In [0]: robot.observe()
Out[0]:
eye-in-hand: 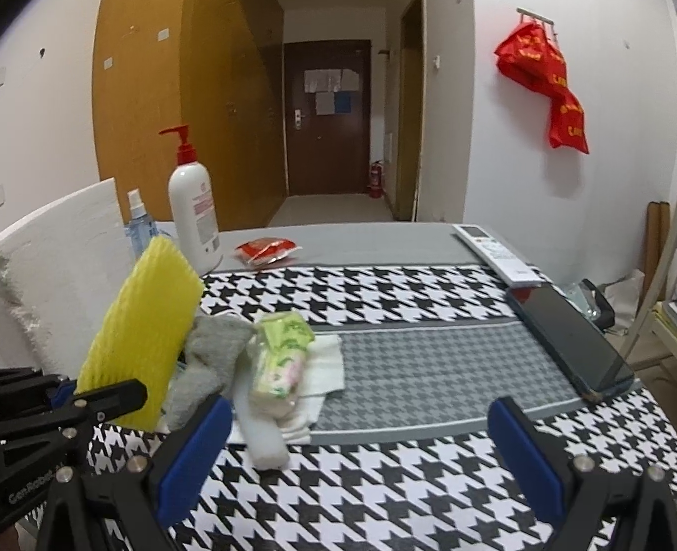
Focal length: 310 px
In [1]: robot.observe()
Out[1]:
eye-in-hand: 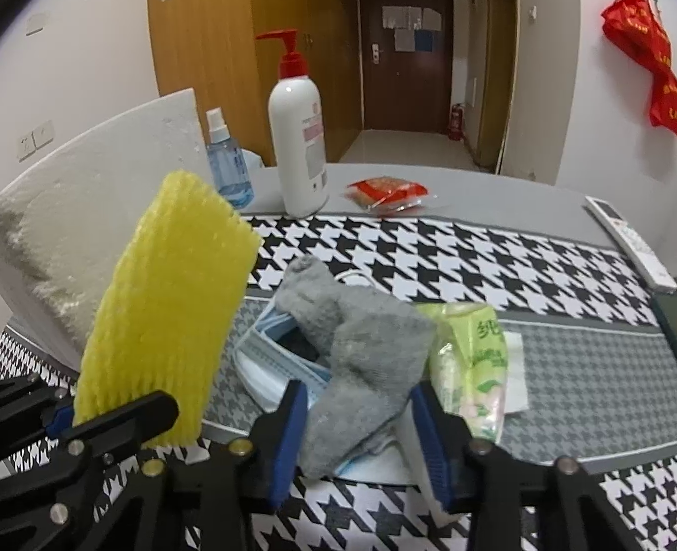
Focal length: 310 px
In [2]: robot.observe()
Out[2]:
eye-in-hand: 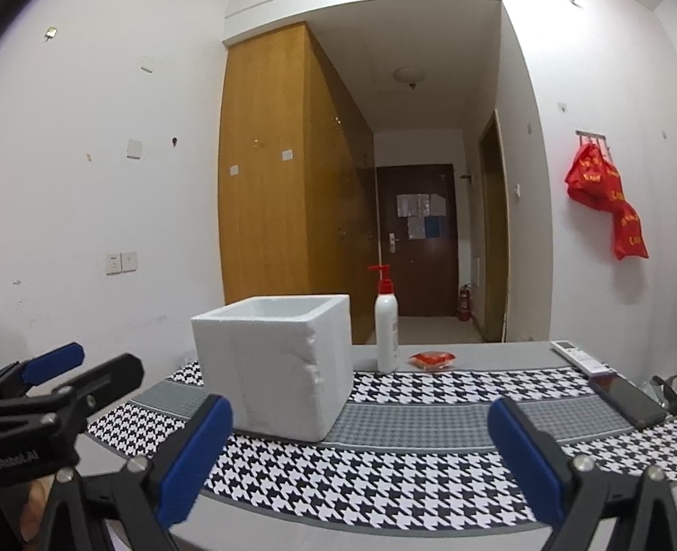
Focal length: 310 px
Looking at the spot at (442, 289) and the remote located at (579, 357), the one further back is the spot at (442, 289).
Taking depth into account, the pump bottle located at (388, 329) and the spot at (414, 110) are 3420 mm apart.
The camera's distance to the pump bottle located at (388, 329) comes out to 537 mm.
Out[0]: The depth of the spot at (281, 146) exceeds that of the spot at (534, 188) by 2243 mm.
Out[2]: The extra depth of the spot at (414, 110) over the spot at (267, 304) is 2640 mm.
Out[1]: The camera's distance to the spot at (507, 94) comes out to 1917 mm.
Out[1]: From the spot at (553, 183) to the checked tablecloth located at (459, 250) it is 1141 mm.
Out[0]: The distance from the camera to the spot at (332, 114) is 3372 mm.
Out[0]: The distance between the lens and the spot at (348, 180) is 3753 mm.
